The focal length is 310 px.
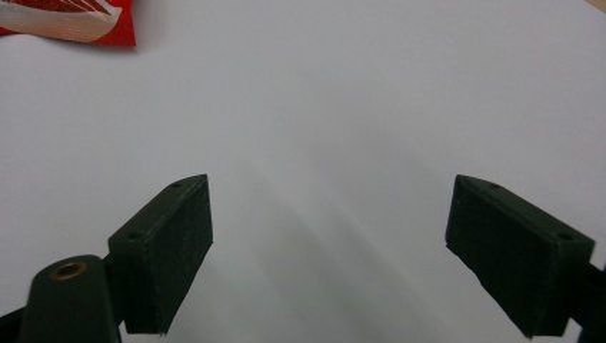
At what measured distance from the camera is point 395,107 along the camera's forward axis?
7.13 inches

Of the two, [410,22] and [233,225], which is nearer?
[233,225]

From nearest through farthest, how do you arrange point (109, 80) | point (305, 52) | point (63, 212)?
point (63, 212) → point (109, 80) → point (305, 52)

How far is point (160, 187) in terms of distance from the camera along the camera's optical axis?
13.7cm

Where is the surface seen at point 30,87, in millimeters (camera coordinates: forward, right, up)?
(152, -134, 41)

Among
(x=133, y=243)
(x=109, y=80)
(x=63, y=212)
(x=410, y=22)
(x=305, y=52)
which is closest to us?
(x=133, y=243)

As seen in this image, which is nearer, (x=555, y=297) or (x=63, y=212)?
(x=555, y=297)

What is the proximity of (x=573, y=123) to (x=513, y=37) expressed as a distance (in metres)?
0.080

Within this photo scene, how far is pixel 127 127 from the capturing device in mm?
149

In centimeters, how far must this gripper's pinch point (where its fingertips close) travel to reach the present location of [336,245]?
3.6

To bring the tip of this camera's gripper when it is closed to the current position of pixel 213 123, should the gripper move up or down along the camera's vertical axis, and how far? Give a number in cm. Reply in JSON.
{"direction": "up", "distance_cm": 3.1}

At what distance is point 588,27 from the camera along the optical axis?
0.834 feet

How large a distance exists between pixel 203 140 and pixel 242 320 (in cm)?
8.3

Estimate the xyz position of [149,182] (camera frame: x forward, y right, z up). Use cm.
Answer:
(13.8, -6.8, -0.5)

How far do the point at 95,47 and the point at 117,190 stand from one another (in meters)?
0.091

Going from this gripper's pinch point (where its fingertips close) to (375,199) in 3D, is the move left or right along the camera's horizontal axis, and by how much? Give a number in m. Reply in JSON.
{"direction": "right", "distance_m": 0.026}

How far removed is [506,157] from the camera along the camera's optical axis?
0.576 feet

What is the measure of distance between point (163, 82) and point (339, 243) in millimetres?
124

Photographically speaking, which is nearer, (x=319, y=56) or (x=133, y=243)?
(x=133, y=243)

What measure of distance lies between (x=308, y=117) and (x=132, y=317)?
0.408ft

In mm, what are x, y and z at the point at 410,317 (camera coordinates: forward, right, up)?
(127, 45, -61)

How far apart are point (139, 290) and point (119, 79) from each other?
5.40 inches

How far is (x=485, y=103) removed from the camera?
7.64 inches

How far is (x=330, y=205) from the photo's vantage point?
0.478ft

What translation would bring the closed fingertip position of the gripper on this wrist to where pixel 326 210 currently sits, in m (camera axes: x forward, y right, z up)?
(0.032, 0.002, -0.012)

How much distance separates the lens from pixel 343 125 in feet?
0.556

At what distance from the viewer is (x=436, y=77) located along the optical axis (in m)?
0.199
